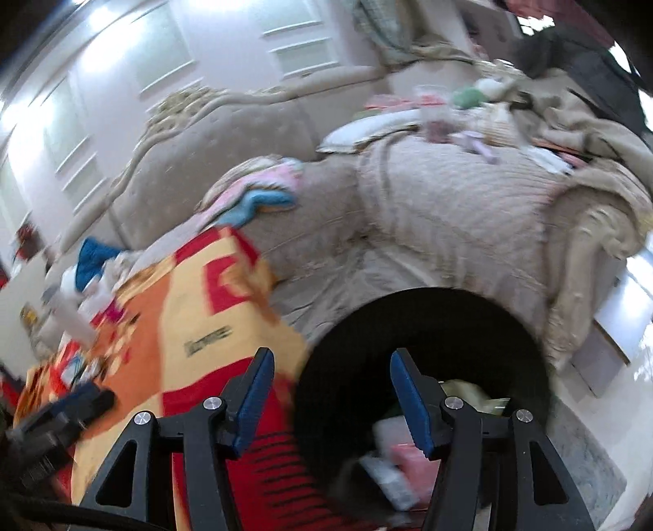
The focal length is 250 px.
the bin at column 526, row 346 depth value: 6.1 inches
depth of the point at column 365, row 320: 9.3 inches
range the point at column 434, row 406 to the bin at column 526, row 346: 5.9 inches
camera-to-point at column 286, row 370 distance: 9.3 inches
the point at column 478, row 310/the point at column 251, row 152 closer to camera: the point at column 478, row 310
